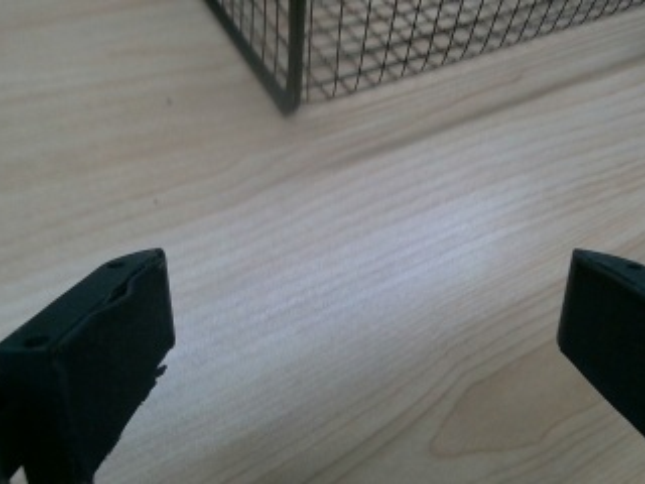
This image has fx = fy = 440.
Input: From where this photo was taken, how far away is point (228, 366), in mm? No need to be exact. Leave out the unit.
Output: 139
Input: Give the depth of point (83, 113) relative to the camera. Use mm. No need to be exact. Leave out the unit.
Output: 196
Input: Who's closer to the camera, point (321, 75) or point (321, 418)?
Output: point (321, 418)
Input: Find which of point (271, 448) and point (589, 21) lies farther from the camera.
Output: point (589, 21)
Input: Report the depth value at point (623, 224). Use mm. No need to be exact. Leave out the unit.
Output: 180
